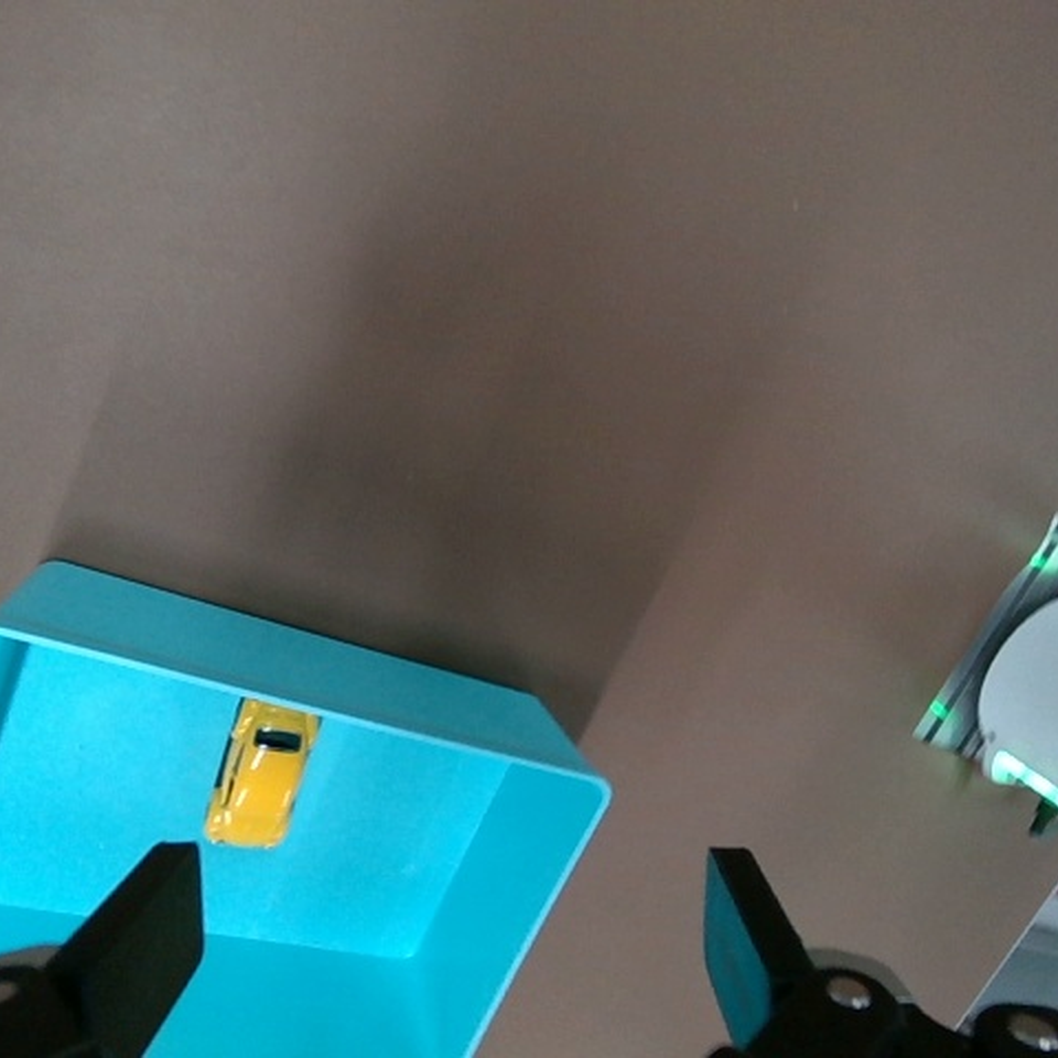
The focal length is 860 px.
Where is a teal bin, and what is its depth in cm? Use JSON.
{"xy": [375, 935], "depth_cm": 58.8}
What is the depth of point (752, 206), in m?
0.475
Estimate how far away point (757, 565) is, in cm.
56.1
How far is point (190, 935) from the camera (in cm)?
14.6
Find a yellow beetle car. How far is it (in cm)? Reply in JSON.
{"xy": [272, 737], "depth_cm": 47.4}
